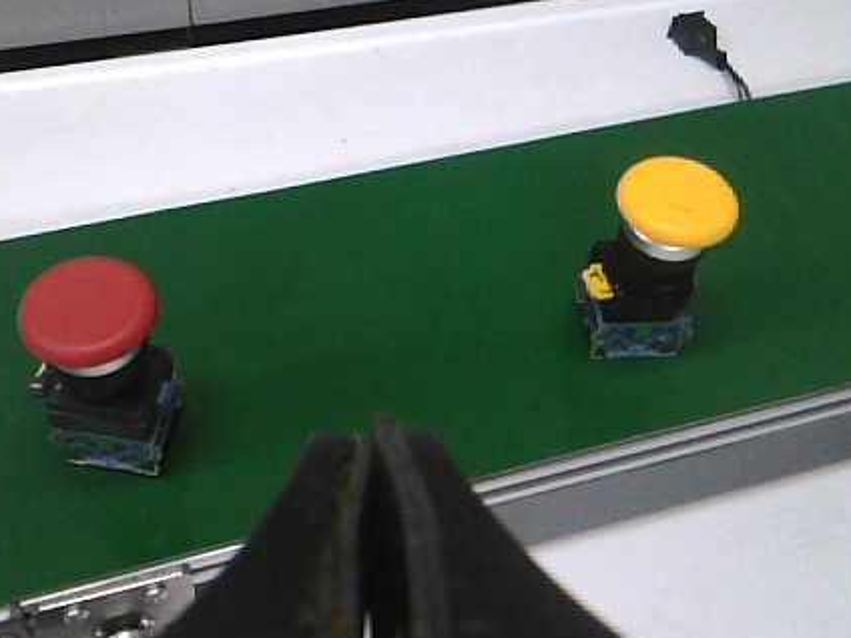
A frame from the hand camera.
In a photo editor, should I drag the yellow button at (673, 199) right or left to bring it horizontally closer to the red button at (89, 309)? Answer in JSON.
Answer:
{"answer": "left"}
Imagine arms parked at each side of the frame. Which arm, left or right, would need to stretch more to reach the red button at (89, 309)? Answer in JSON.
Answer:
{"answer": "right"}
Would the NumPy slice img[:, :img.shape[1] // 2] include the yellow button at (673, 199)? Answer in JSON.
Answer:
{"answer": "no"}
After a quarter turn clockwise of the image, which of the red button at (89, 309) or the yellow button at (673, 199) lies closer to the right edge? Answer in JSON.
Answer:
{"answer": "the yellow button"}
